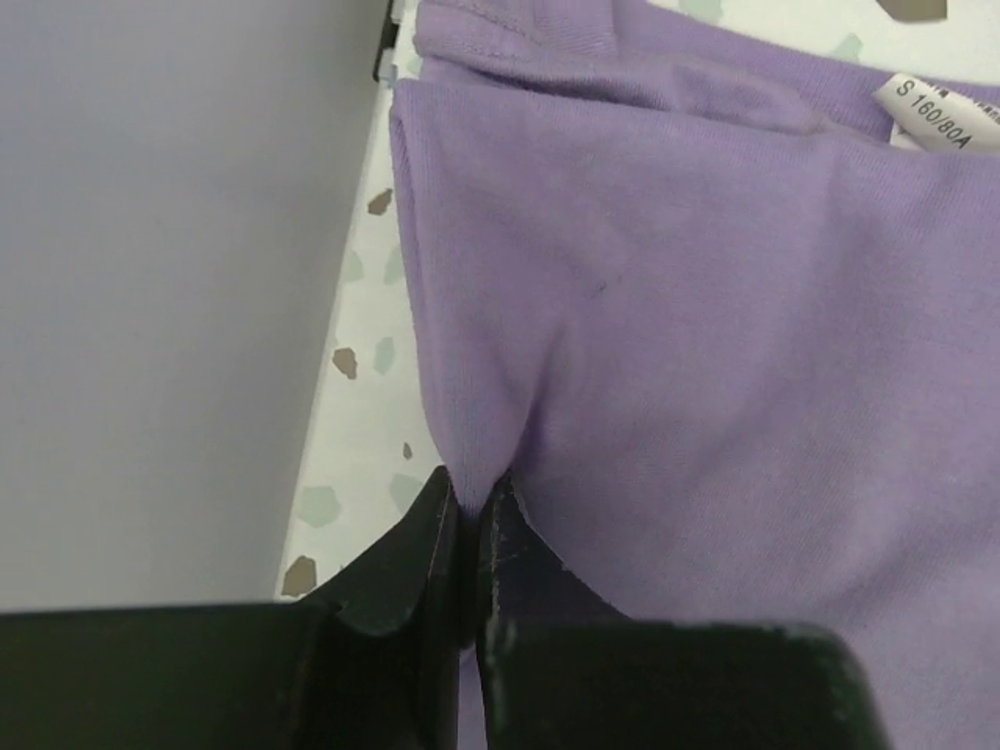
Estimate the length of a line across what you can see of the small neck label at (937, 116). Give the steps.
Real size ≈ 1.3 cm
Edge pixels: (933, 151), (941, 87)
Size in the image = sqrt((941 - 933)^2 + (151 - 87)^2) = 64 px
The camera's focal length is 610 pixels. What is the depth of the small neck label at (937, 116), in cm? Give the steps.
Distance = focal length * real size / size in the image = 610 * 1.3 / 64 = 12.4 cm
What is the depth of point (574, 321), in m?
0.146
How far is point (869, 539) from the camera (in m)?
0.125
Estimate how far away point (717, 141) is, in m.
0.137
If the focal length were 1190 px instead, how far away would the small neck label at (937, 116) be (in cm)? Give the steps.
Distance = focal length * real size / size in the image = 1190 * 1.3 / 64 = 24.2 cm
